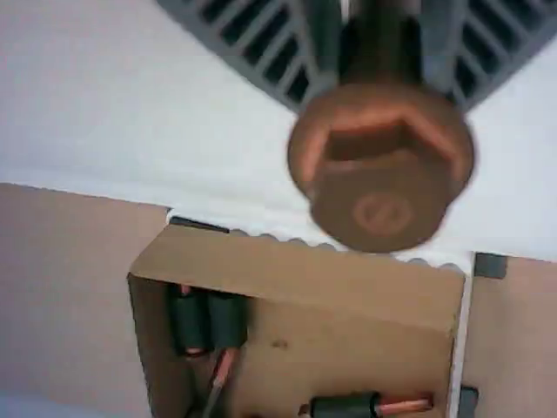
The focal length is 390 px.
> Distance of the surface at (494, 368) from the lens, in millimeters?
377 millimeters from the camera.
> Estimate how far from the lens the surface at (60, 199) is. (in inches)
The surface at (60, 199) sits about 14.2 inches away.
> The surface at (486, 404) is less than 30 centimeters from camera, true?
No
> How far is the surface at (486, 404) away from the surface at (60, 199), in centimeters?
Around 44.8 centimeters.
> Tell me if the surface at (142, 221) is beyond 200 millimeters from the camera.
Yes
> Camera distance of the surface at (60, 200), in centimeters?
Roughly 36.0 centimeters.
